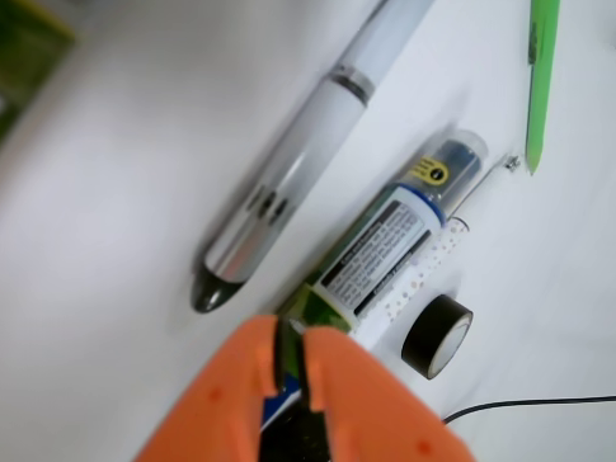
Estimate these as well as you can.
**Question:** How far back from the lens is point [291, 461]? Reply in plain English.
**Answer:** Point [291, 461] is at a depth of 0.172 m.

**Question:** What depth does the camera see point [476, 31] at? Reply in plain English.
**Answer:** Point [476, 31] sits 0.138 m from the camera.

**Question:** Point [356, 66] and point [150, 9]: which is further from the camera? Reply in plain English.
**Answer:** From the camera's viewpoint, the farther of point [356, 66] and point [150, 9] is point [356, 66].

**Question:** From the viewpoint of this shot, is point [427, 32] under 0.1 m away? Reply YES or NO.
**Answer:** NO

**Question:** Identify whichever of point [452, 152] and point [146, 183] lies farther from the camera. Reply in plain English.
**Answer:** As for point [452, 152] and point [146, 183], the farther away is point [452, 152].

